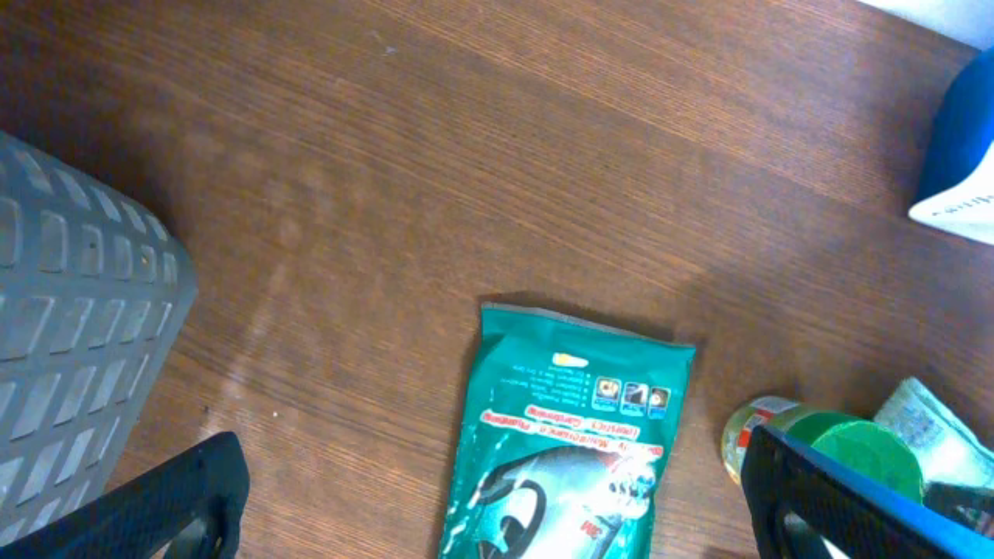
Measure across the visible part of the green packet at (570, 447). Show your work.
Actual size ≈ 12.9 cm
Opposite edges: (462, 427), (665, 465)
Size in pixels = √((665 - 462)² + (465 - 427)²) = 207 px
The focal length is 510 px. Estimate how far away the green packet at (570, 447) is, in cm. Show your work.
Depth = focal length · actual size / size in pixels = 510 · 12.9 / 207 = 31.8 cm
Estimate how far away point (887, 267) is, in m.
0.354
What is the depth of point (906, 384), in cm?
33.7
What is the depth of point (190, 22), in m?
0.345
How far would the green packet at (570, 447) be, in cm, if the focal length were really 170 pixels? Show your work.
Depth = focal length · actual size / size in pixels = 170 · 12.9 / 207 = 10.6 cm
